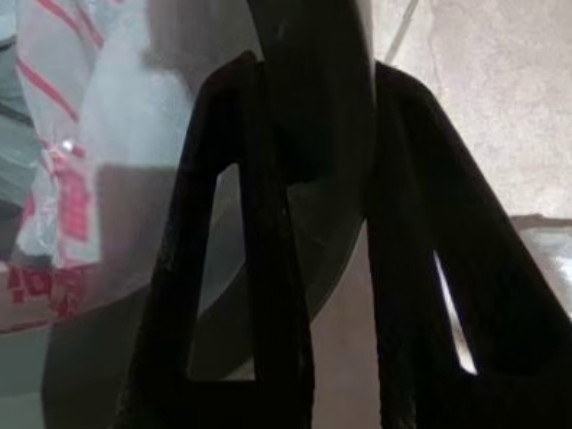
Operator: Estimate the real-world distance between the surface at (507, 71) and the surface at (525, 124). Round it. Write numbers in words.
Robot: Three centimetres.
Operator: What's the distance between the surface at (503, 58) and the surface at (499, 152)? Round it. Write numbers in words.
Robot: Five centimetres.
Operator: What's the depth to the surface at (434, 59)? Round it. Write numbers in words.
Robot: Forty-six centimetres.
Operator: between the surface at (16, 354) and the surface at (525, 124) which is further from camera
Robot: The surface at (525, 124).
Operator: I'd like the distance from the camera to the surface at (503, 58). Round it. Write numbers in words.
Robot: Forty-six centimetres.
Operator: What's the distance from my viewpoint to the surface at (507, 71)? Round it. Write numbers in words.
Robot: Forty-six centimetres.
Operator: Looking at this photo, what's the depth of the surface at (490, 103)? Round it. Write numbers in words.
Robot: Forty-six centimetres.
